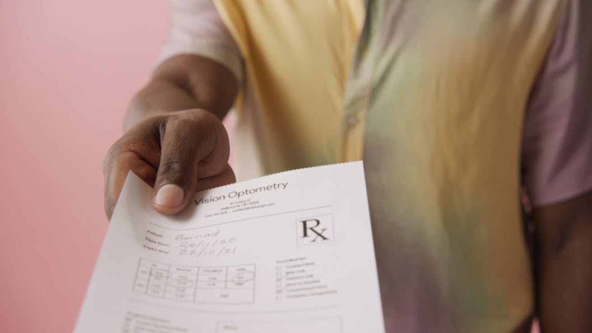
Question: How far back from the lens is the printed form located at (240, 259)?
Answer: about 293 millimeters

